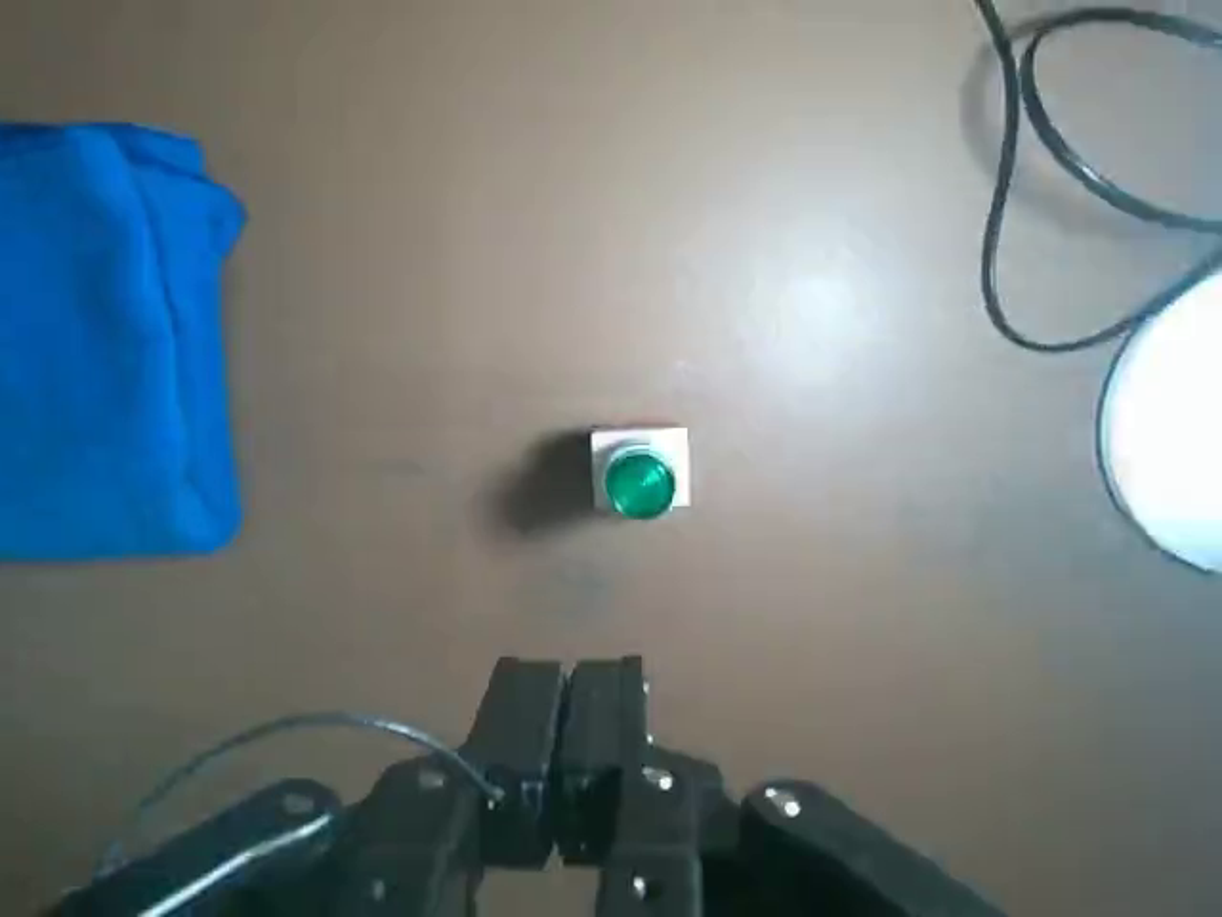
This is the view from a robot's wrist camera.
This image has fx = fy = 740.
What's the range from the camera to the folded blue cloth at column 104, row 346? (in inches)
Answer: I'd estimate 11.6 inches.
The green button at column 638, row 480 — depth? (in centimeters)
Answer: 25.0 centimeters.
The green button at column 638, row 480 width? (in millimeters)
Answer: My estimate is 24 millimeters.
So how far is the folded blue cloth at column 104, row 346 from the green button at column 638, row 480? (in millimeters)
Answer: Estimated: 224 millimeters.
